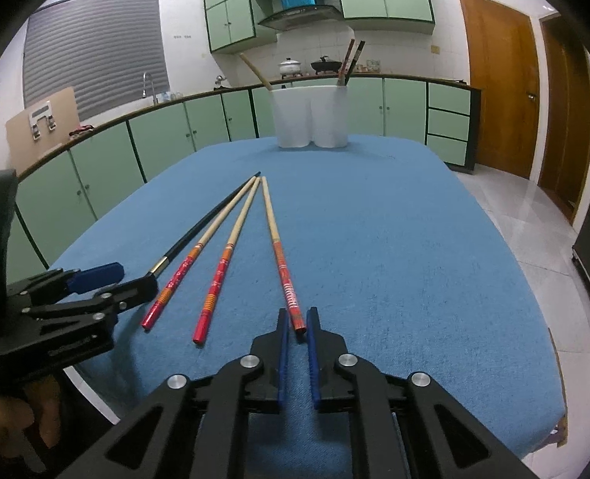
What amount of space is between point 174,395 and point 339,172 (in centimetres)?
30.1

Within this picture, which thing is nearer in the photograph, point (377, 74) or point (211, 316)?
point (211, 316)

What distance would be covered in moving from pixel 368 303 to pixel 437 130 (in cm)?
205.9

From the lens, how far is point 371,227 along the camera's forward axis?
0.631 feet

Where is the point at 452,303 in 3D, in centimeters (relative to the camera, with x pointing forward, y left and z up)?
(11.9, -9.7, -3.8)

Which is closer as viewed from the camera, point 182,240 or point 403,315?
point 403,315

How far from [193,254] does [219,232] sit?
0.04 meters

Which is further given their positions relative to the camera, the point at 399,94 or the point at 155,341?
the point at 399,94

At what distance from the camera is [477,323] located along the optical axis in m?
0.10

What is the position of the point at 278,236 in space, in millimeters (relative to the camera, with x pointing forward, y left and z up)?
(190, 13, 3)

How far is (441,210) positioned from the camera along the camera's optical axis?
206 millimetres

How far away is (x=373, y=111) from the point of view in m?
1.73

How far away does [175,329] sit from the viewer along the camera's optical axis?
0.13 metres

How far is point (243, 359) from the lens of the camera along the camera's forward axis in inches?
2.98

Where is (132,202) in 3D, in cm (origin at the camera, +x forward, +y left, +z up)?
(34.4, 28.5, 6.9)

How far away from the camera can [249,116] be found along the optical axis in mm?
2169

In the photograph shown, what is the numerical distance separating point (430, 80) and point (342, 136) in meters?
1.73

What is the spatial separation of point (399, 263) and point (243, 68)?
10.656 feet

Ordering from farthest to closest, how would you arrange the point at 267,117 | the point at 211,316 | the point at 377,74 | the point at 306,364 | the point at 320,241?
the point at 267,117, the point at 377,74, the point at 320,241, the point at 211,316, the point at 306,364

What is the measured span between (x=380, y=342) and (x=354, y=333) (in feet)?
0.05

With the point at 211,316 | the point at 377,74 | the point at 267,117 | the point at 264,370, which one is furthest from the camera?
the point at 267,117

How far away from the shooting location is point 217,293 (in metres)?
0.15

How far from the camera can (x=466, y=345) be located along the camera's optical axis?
0.309 feet
